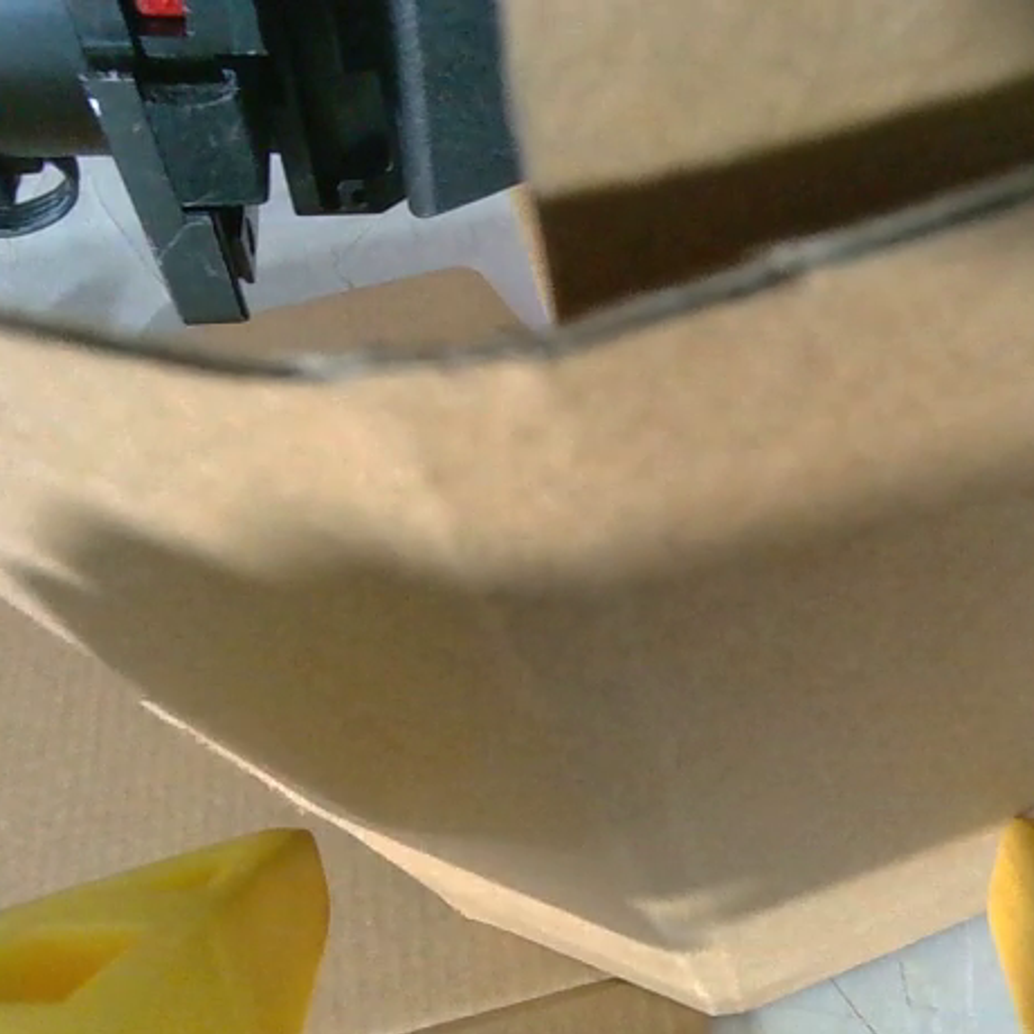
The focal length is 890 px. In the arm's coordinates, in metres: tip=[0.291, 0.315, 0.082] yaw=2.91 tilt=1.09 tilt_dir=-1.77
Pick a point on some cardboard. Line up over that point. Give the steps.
Cardboard: at (61, 787)
Going straight down, the gripper lands at: (679, 979)
Error right in the picture: about -0.127 m
Error up in the picture: about 0.039 m
Picture right, in the arm's axes = (cos(yaw), sin(yaw)) = (cos(2.91), sin(2.91)) = (-0.973, 0.230)
Picture up, in the arm's axes = (-sin(yaw), cos(yaw)) = (-0.230, -0.973)
Move = error right * picture right + error up * picture up = -0.127 * (-0.973, 0.230) + 0.039 * (-0.230, -0.973) = (0.115, -0.067) m
Target = tip + move = (0.291, 0.315) + (0.115, -0.067) = (0.406, 0.248) m
Distance to move = sqrt(0.115^2 + (-0.067)^2) = 0.133 m
Lined up already (within 0.02 m)? 0.133 >= 0.02, so no
